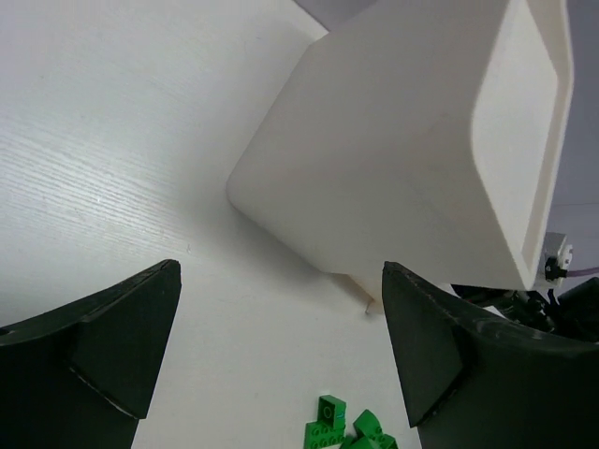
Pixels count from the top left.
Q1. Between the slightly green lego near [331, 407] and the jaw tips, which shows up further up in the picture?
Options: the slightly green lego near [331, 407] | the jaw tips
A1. the jaw tips

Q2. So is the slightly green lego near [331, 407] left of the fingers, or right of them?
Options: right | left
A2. right

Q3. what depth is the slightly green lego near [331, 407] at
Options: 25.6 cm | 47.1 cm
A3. 47.1 cm

